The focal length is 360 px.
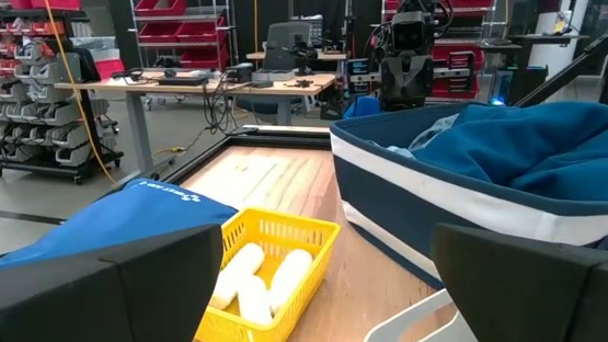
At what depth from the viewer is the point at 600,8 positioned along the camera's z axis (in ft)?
12.641

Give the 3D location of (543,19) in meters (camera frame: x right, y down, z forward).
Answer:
(2.229, -1.408, 3.334)

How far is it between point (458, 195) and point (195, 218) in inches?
10.50

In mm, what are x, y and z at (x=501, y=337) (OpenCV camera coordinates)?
(44, 37, 77)

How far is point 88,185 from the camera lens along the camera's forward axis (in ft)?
8.658

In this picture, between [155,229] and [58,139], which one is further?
[58,139]

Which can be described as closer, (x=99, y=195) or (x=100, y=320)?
(x=100, y=320)

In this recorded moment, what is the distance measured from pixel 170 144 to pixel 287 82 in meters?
1.789

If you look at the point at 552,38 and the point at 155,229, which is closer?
the point at 155,229

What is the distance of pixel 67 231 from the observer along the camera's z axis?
330 millimetres

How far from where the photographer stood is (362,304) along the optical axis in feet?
1.112

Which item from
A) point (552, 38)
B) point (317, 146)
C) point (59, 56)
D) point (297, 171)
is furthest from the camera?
point (552, 38)

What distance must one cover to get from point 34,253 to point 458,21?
408.6 centimetres

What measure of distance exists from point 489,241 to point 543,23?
4.176 m

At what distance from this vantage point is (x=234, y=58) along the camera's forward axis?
4.799 m

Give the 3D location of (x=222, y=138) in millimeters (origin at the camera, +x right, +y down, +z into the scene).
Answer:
(-185, -73, 809)

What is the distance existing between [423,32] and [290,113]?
1844mm

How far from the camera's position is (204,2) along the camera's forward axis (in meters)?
4.596

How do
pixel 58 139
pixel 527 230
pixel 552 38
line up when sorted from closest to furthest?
pixel 527 230, pixel 58 139, pixel 552 38

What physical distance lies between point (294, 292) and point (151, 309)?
233 mm

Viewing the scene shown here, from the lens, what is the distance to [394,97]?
51.3 cm

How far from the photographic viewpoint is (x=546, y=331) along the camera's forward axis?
0.217 feet

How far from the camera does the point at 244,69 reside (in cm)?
226.3
